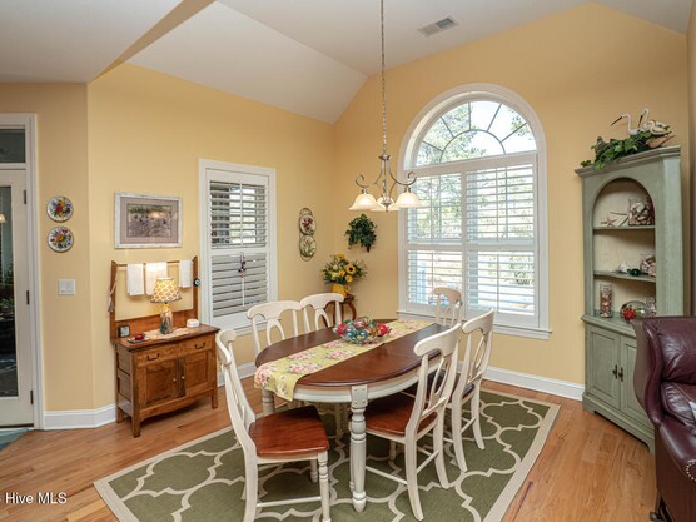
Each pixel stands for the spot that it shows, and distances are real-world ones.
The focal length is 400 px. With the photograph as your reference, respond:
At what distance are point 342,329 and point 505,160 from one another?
2.50m

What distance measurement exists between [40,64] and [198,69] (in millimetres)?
1307

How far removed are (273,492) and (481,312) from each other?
2792mm

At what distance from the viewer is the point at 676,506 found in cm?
181

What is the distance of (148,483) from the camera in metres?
2.62

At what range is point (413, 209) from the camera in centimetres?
486

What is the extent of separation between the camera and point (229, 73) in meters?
4.12

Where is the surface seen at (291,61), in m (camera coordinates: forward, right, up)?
(4.36, -0.61, 2.15)

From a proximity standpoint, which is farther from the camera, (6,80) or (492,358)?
(492,358)

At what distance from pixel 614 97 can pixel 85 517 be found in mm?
4889

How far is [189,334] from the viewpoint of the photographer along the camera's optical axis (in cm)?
358

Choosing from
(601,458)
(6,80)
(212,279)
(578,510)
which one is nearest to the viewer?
(578,510)

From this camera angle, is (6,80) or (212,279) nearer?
(6,80)

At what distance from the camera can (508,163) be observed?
4.08 meters

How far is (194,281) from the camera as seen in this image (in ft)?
13.1

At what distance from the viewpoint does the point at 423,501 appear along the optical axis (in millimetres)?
2353

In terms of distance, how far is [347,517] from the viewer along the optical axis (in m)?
2.24

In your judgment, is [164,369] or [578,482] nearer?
[578,482]

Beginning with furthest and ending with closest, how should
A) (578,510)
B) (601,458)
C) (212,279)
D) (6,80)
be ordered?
(212,279)
(6,80)
(601,458)
(578,510)

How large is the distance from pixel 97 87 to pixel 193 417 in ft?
9.67

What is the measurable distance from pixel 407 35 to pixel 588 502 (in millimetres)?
4207

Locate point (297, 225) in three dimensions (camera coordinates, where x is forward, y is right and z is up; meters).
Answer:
(5.14, -0.64, 0.45)

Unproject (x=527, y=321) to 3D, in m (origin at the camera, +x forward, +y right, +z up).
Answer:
(4.05, 1.82, -0.61)
